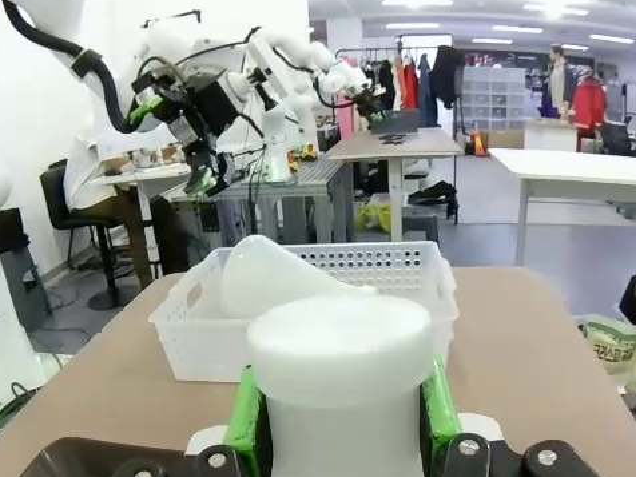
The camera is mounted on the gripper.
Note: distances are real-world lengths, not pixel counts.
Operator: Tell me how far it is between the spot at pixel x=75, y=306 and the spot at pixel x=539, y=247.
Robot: 3.12 meters.
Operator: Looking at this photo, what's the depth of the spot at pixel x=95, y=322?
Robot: 2.50 meters.
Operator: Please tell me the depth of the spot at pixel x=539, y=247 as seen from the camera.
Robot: 3.16 meters.
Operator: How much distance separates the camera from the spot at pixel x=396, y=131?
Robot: 2.67 meters.
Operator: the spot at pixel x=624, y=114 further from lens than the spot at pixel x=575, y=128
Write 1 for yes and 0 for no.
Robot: 1
